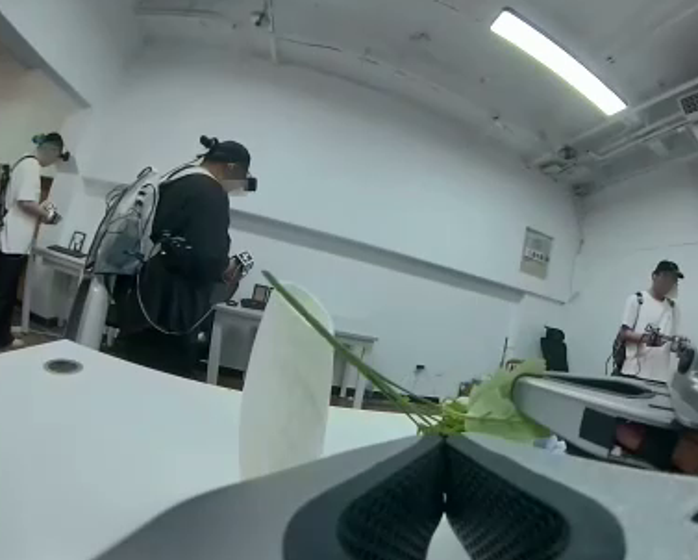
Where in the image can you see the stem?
[365, 375]

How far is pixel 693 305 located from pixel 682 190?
121.6cm

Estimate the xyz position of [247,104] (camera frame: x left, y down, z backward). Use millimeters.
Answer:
(1065, -1670, -2605)

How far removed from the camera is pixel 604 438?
3.57 inches

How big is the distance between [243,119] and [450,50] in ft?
6.552

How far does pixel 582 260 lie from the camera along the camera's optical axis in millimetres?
2615

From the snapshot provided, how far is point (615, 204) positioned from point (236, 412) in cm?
383.5

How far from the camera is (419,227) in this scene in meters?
2.678

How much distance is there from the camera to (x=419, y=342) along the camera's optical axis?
267.5cm

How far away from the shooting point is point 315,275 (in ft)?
8.825

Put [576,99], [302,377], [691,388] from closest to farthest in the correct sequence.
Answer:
[691,388], [302,377], [576,99]

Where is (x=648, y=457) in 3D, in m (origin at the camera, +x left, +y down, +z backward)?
(-0.144, 0.092, -0.071)

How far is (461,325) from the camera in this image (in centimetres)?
269.7

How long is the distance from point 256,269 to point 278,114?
148.4 centimetres

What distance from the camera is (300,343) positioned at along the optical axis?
208mm

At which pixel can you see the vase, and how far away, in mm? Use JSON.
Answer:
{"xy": [286, 382], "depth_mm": 207}

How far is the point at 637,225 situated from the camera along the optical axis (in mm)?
1911

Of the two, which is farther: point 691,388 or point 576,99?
point 576,99

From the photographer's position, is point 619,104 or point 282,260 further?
point 282,260
